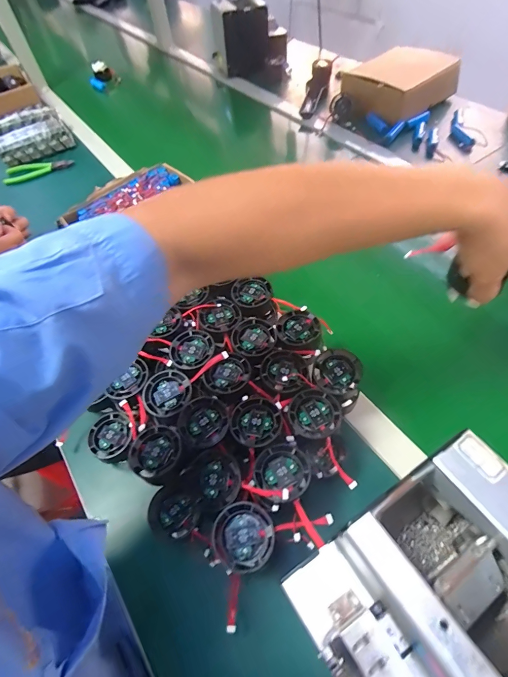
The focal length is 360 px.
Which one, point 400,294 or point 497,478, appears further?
point 400,294

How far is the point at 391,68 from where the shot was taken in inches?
32.07

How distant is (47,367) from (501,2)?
211.8cm

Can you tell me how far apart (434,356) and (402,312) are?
10.7cm

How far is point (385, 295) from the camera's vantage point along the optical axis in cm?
67.5

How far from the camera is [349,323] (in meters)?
0.70

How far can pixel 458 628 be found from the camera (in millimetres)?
210

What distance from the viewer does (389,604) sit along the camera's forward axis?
0.889ft

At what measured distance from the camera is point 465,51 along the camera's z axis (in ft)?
5.21

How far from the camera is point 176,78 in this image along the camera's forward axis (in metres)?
1.24

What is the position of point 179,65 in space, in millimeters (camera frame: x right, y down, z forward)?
(-253, -930, 1210)

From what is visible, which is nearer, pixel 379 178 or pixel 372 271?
pixel 379 178

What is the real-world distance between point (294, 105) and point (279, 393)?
0.90 metres

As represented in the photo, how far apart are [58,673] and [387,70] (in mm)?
1097

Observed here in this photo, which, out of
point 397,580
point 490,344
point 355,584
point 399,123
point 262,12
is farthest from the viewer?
point 262,12

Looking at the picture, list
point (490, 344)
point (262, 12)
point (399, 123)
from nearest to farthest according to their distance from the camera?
point (490, 344) < point (399, 123) < point (262, 12)

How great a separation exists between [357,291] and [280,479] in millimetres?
446

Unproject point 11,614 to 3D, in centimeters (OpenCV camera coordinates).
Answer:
(-12.9, 14.7, 18.9)

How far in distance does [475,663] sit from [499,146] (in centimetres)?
88.8

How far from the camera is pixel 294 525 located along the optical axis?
0.31m

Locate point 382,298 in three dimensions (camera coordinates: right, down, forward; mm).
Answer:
(244, -77, 679)

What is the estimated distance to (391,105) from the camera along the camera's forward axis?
2.449 ft

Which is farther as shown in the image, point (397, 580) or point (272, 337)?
point (272, 337)
